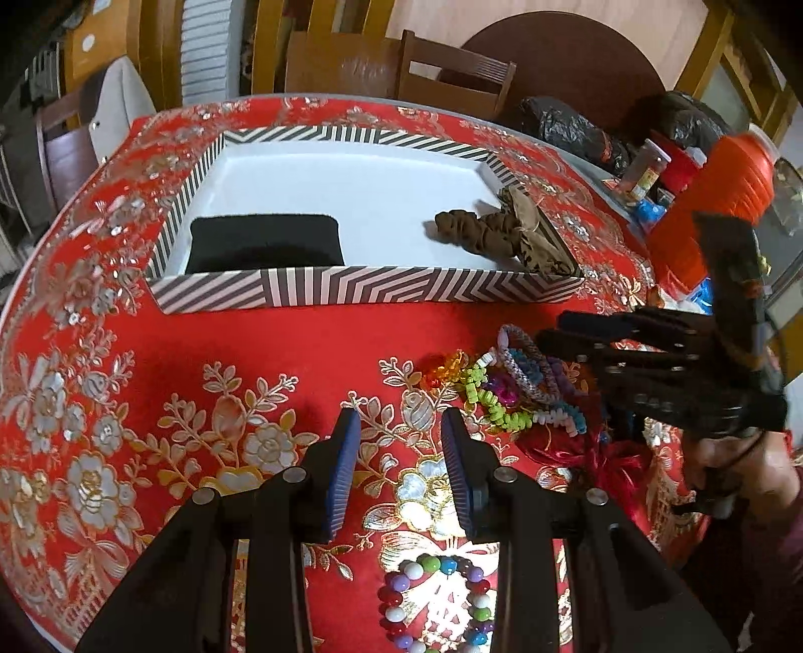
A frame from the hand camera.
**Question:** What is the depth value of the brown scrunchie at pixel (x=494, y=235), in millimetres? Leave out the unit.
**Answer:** 254

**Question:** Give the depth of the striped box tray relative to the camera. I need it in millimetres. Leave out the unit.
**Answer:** 149

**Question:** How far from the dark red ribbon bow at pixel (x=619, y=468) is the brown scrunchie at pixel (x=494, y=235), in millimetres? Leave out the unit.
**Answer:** 214

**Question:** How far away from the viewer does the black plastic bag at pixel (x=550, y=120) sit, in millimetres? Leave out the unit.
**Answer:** 667

